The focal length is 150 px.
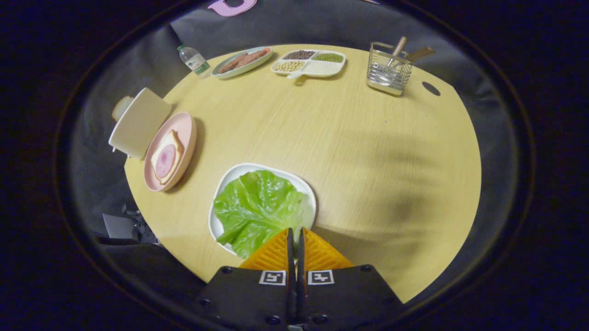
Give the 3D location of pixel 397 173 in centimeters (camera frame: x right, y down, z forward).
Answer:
(13.6, 0.3, 17.7)

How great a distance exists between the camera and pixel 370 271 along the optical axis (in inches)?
2.39

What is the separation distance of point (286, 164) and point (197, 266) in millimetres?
266

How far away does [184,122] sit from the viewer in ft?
0.854

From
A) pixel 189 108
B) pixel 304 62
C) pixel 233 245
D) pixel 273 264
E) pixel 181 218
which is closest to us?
pixel 273 264

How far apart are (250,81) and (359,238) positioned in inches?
16.46

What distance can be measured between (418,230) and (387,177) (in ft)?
0.342

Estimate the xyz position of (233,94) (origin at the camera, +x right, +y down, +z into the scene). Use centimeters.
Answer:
(-15.0, -20.2, 28.1)

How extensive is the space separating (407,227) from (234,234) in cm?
21.8

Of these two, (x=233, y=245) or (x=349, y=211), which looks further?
(x=349, y=211)

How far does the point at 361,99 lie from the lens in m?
0.221

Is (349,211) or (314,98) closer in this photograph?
(349,211)

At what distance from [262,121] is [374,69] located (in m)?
0.234

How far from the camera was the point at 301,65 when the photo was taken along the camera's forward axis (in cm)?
25.3

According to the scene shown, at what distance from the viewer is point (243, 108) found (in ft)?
0.842

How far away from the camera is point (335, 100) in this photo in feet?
0.749

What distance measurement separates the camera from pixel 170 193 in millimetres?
225

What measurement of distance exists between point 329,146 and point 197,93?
1.514 ft

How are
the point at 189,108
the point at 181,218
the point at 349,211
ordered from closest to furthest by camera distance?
the point at 349,211 → the point at 181,218 → the point at 189,108

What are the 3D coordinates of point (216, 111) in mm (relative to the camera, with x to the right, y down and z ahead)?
(-181, -150, 271)

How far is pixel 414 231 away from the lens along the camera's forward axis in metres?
0.146

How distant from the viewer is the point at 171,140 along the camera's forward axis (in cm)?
24.3

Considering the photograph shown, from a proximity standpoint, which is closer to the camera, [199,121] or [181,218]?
[181,218]
